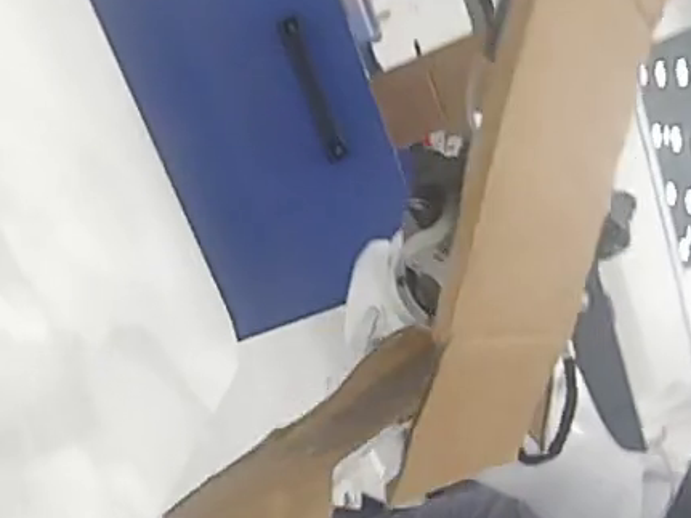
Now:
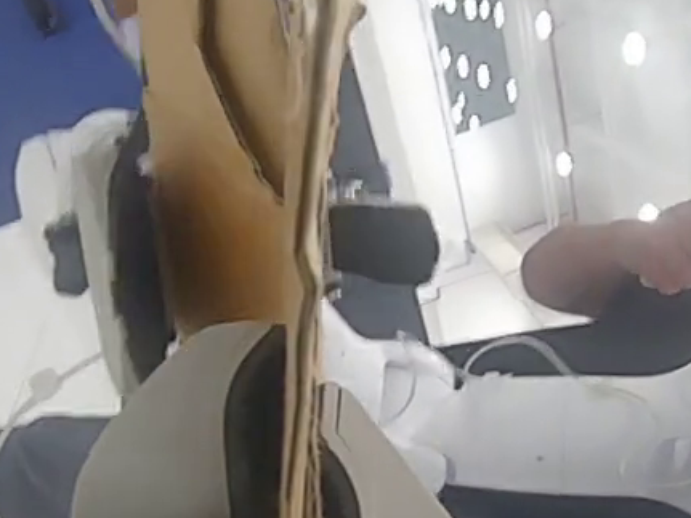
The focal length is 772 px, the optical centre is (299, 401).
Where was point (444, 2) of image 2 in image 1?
[670, 140]
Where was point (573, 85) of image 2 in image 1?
out of view
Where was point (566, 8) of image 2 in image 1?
out of view
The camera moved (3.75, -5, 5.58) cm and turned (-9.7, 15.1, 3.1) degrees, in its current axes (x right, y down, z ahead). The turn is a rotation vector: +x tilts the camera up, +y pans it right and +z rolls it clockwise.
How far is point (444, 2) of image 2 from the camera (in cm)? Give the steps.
Same point in image 1: (670, 140)
Lens distortion: too large to triangulate
Estimated depth: about 639.0 cm
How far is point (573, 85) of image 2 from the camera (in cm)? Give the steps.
Same point in image 1: out of view, so can't triangulate
Estimated depth: about 717.4 cm
